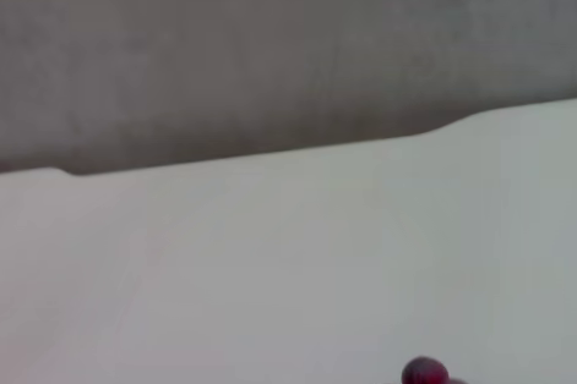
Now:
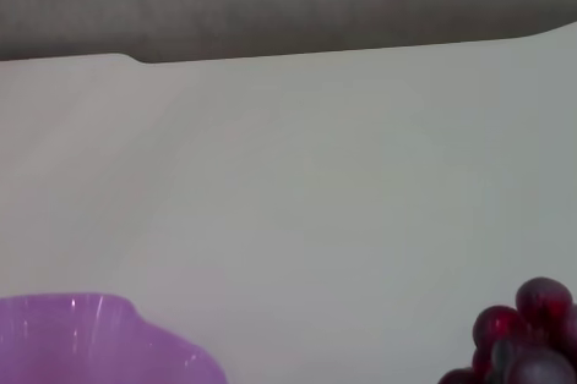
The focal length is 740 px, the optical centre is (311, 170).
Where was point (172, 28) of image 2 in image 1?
[101, 141]
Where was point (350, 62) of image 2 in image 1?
[269, 165]
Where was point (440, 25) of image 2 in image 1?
[349, 126]
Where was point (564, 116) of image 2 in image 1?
[456, 206]
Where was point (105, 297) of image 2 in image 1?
out of view
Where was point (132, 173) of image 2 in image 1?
[63, 285]
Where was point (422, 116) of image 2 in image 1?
[333, 213]
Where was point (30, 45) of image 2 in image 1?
out of view
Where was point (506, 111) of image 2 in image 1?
[407, 204]
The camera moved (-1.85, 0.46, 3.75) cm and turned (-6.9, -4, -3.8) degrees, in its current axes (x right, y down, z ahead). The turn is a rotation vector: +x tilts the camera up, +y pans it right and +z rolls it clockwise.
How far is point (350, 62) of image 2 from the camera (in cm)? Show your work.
Match in image 1: (269, 165)
Lens distortion: small
Without the rotation = (269, 165) rotated by (6.9, 4, 3.8) degrees = (324, 74)
Disparity in x = 324 - 350 = -26 px
Pixels from centre = 324 - 311 = 13 px
Depth = (focal length · move right - pixels from centre · move ahead) / disparity = (740 · (-1.85) - 13 · 3.75) / (-26) = (-1369 - 48.75) / (-26) = -1417.75 / (-26) = 54.5 cm
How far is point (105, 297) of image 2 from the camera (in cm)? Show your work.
Match in image 1: out of view, so can't triangulate
Depth ≈ 30.9 cm
